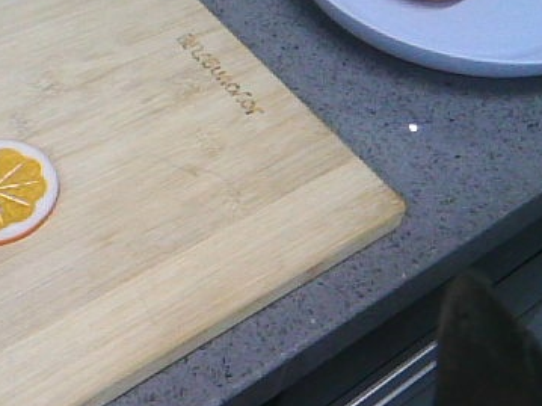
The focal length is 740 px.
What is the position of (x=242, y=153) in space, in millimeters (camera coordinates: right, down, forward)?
(-14, -24, 358)

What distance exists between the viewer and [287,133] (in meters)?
0.368

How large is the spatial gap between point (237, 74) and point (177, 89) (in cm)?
3.4

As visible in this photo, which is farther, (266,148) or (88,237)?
(266,148)

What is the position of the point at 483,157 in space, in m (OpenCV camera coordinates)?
(0.107, -0.023, 0.386)

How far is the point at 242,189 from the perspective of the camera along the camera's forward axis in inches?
13.60

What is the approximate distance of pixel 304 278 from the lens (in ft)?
1.075

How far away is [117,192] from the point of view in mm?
337

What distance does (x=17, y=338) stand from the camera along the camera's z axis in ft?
0.944

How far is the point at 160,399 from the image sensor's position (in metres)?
0.292

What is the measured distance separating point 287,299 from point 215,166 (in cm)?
7.3

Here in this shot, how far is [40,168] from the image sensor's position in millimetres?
336

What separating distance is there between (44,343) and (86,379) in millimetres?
23

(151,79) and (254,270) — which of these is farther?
(151,79)

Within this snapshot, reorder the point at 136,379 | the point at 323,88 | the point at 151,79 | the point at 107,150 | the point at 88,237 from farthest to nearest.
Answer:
the point at 323,88 > the point at 151,79 > the point at 107,150 > the point at 88,237 > the point at 136,379

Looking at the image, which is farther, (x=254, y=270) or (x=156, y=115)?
(x=156, y=115)

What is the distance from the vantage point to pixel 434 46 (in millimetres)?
432

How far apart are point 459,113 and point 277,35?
11.2 cm

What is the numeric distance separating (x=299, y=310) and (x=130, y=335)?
0.075 m

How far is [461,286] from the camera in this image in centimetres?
10.5

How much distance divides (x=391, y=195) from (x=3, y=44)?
0.218 metres

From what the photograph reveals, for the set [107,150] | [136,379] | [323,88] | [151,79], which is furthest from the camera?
[323,88]

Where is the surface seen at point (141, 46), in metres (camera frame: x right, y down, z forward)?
(-0.070, -0.085, 0.396)
